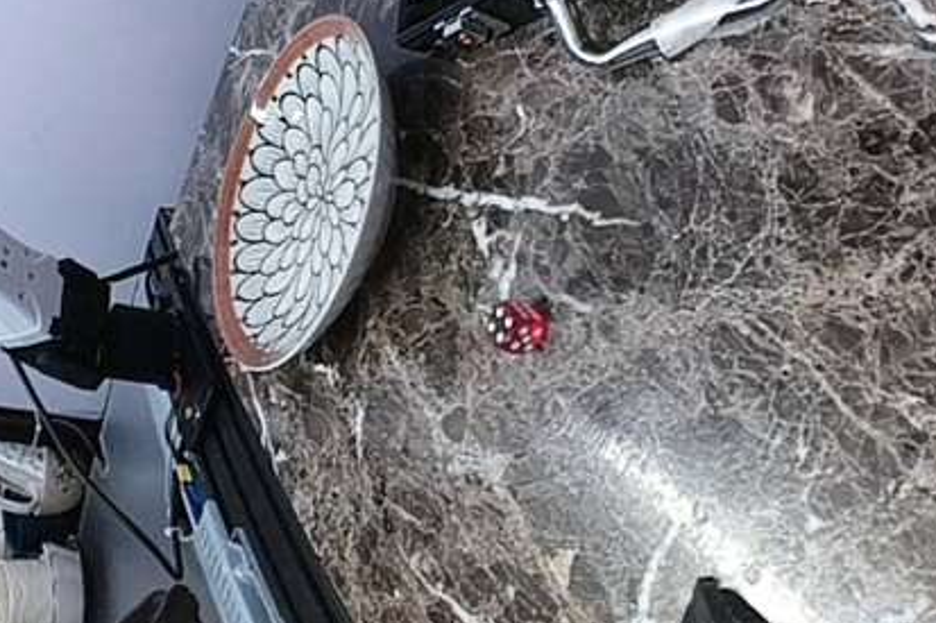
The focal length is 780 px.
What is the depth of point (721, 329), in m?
0.230
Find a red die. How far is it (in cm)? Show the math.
Location: (517, 329)
Opposite edges: (488, 327), (547, 327)
Span in the image = 547 - 488 = 59 px
True span ~ 2.2 cm
Distance = focal length * true span / span in the image = 780 * 2.2 / 59 = 29.1 cm
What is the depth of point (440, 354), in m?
0.345
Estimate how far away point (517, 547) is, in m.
0.280
